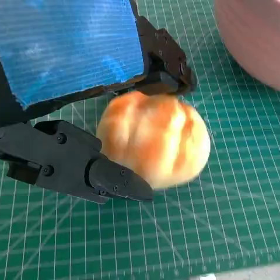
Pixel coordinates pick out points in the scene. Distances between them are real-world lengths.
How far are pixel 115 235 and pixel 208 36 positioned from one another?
21.2 cm

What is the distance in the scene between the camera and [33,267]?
14.3 centimetres

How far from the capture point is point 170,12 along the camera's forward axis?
0.813 feet

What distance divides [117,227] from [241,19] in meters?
0.168

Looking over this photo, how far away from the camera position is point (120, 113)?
5.49 inches

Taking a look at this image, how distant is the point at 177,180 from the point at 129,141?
0.118ft

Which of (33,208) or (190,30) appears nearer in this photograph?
(33,208)

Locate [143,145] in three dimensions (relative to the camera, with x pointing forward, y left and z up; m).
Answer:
(0.130, -0.002, -0.003)

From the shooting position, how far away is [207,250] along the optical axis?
0.153 m

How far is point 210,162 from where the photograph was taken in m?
0.179

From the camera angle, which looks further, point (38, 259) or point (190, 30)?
point (190, 30)

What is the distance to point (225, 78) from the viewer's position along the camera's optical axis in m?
0.215

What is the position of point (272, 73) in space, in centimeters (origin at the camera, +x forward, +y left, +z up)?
(16.8, -10.0, 5.0)

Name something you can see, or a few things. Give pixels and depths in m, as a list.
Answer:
- bun (155, 140): 0.129 m

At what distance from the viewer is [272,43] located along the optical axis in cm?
14.6

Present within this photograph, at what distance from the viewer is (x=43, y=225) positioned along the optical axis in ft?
0.501

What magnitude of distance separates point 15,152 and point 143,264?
0.116 meters
